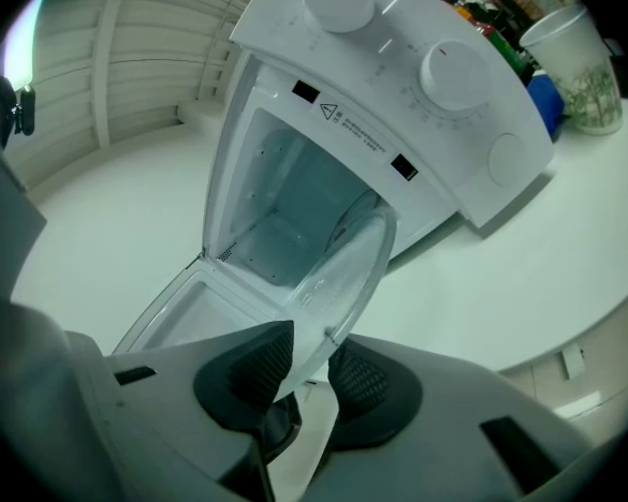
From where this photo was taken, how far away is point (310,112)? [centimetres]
11.0 cm

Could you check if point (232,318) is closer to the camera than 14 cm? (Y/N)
N

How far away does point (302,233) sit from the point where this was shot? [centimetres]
50.4 cm

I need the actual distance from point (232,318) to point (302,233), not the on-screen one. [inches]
12.4 in

